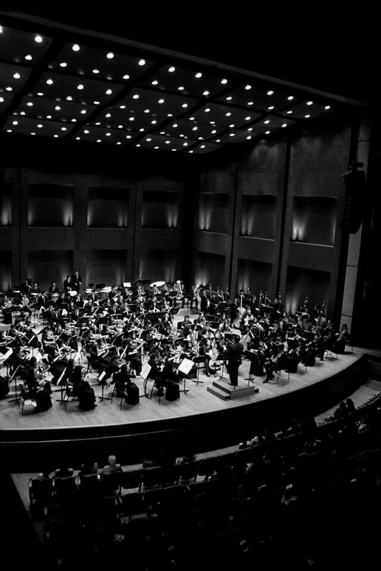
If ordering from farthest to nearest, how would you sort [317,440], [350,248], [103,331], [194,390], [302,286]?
[302,286] > [350,248] > [103,331] > [194,390] > [317,440]

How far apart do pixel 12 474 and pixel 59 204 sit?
623 inches

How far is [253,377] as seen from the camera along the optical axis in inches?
513

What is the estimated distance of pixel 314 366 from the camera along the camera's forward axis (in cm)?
1409

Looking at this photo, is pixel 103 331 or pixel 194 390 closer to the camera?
pixel 194 390

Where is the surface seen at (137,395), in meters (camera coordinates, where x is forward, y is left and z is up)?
(10.52, 1.18, -2.44)

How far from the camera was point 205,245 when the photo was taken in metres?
24.2

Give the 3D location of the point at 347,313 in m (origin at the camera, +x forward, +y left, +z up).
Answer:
(17.02, -5.63, -0.99)

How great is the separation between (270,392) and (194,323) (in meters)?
4.28

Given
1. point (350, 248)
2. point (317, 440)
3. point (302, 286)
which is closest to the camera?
point (317, 440)

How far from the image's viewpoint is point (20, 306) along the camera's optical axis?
16.3m

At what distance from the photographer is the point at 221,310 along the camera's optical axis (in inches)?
698

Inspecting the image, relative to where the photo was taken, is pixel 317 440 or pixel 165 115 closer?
pixel 317 440

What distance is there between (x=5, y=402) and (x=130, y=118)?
11.2 meters

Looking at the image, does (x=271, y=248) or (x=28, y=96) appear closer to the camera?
(x=28, y=96)

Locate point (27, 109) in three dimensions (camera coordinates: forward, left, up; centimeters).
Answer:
(1589, 544, 590)

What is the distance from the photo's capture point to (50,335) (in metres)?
13.0

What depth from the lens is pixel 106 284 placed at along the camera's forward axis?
947 inches

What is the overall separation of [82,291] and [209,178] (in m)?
8.39

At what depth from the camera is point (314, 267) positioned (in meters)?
18.7

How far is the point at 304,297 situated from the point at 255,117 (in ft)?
24.7

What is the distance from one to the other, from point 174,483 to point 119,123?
14051 millimetres

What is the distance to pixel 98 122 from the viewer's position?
58.1 feet
